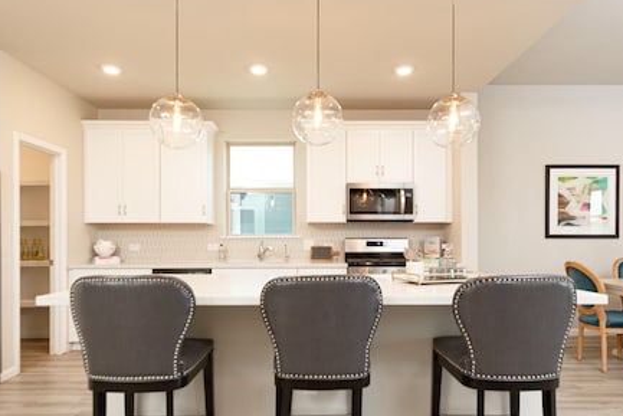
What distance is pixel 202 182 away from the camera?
503cm

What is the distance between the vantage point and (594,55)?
446cm

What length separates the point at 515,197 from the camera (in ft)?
17.3

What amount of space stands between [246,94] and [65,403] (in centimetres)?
328

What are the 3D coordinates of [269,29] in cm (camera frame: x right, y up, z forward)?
(-30, 126, 344)

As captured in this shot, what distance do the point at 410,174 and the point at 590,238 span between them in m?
2.22

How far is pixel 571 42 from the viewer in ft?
13.7

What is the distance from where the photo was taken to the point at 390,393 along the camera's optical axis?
7.73 feet

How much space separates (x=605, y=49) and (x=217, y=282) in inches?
162

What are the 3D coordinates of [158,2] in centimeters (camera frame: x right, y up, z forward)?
(-96, 128, 306)

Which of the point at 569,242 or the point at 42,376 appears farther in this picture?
the point at 569,242

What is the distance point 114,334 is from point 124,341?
5cm

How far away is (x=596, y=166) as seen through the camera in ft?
17.2

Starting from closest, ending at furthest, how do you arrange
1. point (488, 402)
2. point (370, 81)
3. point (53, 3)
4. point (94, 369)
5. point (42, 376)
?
point (94, 369)
point (488, 402)
point (53, 3)
point (42, 376)
point (370, 81)

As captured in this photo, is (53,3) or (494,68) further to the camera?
(494,68)

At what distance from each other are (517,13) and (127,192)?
3.99 meters

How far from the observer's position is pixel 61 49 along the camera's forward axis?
3818 millimetres

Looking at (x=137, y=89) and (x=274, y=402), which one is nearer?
(x=274, y=402)

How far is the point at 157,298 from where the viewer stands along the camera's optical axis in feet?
5.77

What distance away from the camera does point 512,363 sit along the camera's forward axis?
1.75 m

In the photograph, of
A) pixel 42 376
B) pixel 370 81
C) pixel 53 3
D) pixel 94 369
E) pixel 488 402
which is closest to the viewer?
pixel 94 369

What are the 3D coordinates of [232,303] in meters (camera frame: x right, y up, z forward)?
(-0.33, -0.40, 1.94)

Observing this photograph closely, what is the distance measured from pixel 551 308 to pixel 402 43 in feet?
8.36
